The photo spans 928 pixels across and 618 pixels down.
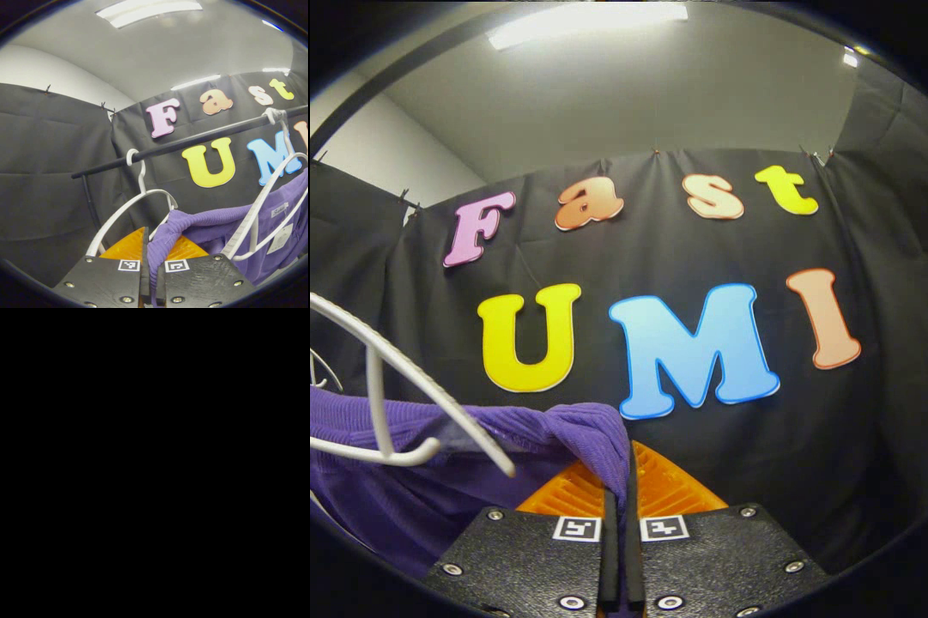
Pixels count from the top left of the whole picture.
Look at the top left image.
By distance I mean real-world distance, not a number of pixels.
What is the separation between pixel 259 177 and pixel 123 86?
240.5 centimetres

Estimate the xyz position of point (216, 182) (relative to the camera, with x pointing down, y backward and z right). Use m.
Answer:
(0.194, -0.742, 0.373)

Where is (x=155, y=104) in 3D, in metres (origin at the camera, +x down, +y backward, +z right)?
(-0.457, -1.039, 0.014)

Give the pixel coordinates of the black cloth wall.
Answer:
[26, 179]

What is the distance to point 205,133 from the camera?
7.70 inches

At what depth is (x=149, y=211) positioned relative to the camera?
82.7cm

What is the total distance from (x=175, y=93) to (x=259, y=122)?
0.983m

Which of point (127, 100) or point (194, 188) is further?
point (127, 100)

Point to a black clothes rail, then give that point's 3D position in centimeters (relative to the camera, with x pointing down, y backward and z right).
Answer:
(201, 139), at (-2.5, -20.0, 7.2)

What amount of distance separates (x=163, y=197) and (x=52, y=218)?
0.664 m

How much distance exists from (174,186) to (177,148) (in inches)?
26.55

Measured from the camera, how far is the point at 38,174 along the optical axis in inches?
19.76

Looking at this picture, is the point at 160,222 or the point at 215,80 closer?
the point at 160,222

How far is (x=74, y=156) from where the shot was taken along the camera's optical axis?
28.91 inches

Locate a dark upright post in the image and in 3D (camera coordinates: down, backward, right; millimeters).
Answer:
(89, 203), at (140, -298, -162)

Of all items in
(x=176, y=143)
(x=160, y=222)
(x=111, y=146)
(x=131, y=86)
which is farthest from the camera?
(x=131, y=86)

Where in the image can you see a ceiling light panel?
[149,10]

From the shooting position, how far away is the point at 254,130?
0.697 metres

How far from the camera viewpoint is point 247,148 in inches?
27.62

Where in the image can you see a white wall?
(46,75)

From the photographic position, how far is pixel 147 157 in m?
0.237

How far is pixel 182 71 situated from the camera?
1.965 meters
